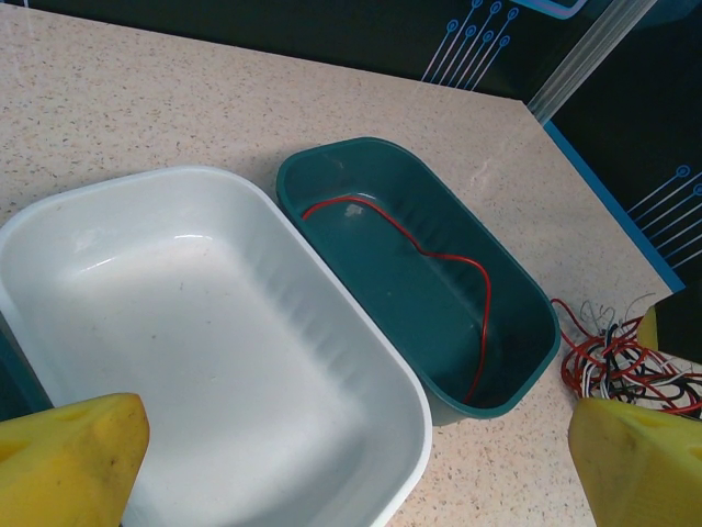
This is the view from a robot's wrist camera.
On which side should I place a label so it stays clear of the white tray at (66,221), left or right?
right
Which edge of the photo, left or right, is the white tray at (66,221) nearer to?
left
